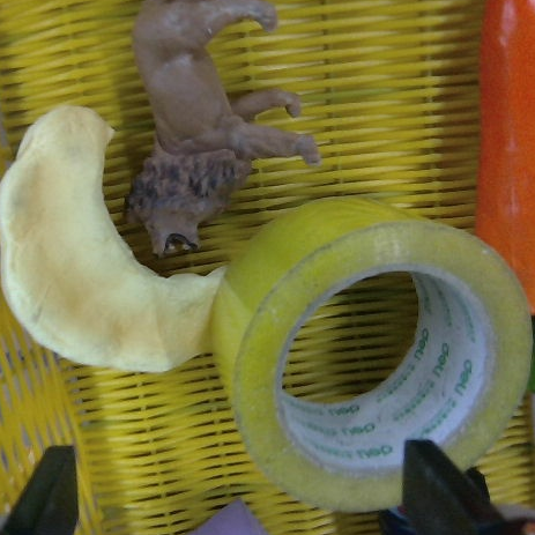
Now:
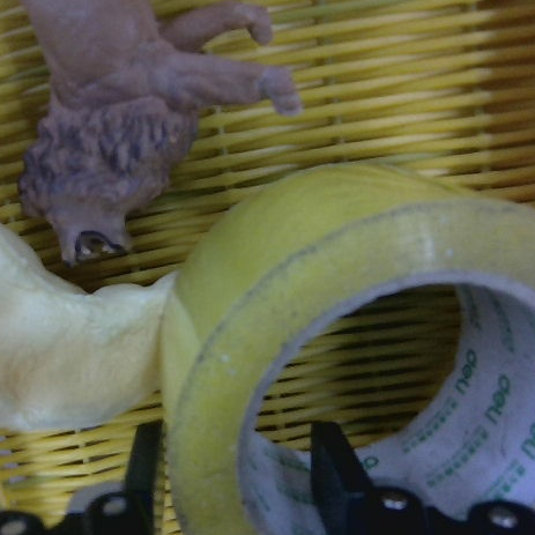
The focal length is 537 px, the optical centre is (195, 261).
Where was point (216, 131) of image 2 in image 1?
[257, 170]
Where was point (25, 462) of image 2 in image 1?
[97, 409]
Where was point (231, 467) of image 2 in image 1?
[272, 383]
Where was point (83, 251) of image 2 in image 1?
[170, 247]
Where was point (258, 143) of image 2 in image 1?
[284, 181]
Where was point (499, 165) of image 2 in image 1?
[445, 203]
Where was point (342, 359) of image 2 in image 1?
[335, 336]
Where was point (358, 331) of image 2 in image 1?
[347, 315]
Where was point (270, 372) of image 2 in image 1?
[299, 322]
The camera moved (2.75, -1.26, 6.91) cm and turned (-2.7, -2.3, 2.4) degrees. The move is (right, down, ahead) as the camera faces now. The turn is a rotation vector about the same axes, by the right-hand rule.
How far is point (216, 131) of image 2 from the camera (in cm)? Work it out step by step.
Same point in image 1: (257, 170)
Lens distortion: small
Without the rotation = (257, 170) rotated by (2.7, 2.3, -2.4) degrees = (275, 140)
Disparity in x = 275 - 216 = 59 px
Pixels from centre = 275 - 195 = 80 px
Depth = (focal length * move right - pixels from centre * move ahead) / disparity = (537 * 2.75 - 80 * 6.91) / 59 = (1476.75 - 552.8) / 59 = 923.95 / 59 = 15.7 cm
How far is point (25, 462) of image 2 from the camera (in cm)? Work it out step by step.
Same point in image 1: (97, 409)
Lens distortion: small
Without the rotation = (97, 409) rotated by (2.7, 2.3, -2.4) degrees = (126, 385)
Disparity in x = 126 - 25 = 101 px
Pixels from centre = 126 - 195 = -69 px
Depth = (focal length * move right - pixels from centre * move ahead) / disparity = (537 * 2.75 - (-69) * 6.91) / 101 = (1476.75 - (-476.79)) / 101 = 1953.54 / 101 = 19.3 cm
